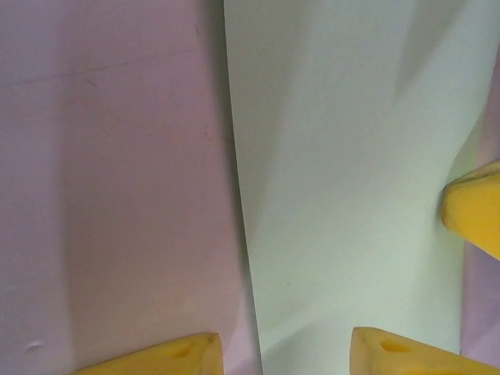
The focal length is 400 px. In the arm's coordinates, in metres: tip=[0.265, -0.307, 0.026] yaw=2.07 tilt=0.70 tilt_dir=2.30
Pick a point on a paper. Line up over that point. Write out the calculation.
Paper: pixel (358, 162)
Where the gripper would land: (261, 329)
Offset right in the image ≈ 0.032 m
Offset up in the image ≈ 0.040 m
Image right, in the arm's axes = (cos(yaw), sin(yaw)) = (cos(2.07), sin(2.07)) = (-0.479, 0.878)
Image up, in the arm's axes = (-sin(yaw), cos(yaw)) = (-0.878, -0.479)
Move = offset right × image right + offset up × image up = 0.032 × (-0.479, 0.878) + 0.040 × (-0.878, -0.479) = (-0.050, 0.009) m
Target = tip + move = (0.265, -0.307) + (-0.050, 0.009) = (0.215, -0.298) m
Distance to move = √((-0.050)² + 0.009²) = 0.051 m
Already lined up (within 0.02 m)? 0.051 ≥ 0.02, so no
